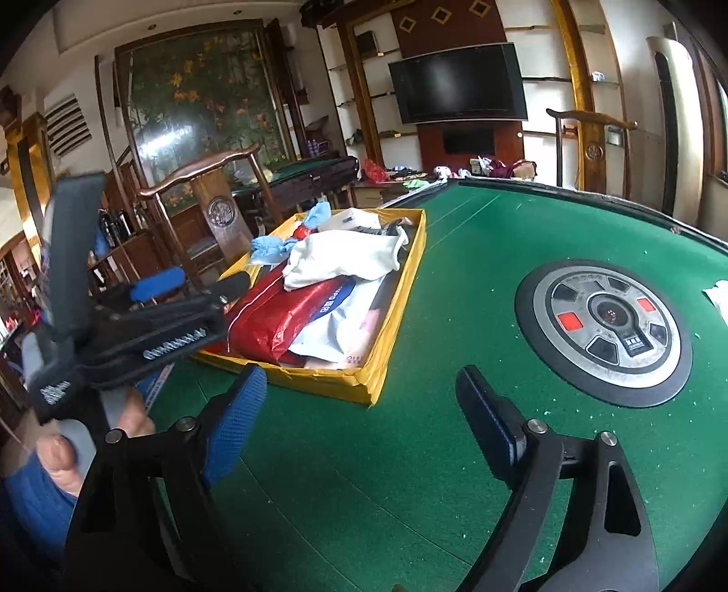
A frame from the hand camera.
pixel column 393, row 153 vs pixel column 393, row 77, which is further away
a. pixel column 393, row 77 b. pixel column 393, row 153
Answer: b
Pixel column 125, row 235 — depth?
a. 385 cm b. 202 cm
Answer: b
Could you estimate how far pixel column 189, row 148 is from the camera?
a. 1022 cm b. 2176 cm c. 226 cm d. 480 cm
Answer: c
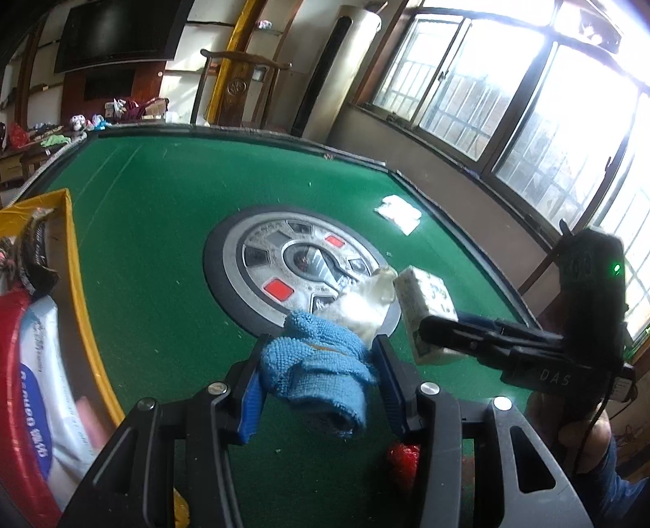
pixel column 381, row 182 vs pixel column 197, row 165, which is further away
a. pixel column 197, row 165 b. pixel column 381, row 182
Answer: b
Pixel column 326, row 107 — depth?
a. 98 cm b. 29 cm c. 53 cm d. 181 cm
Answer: d
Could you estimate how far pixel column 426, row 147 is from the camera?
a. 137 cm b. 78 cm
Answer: a
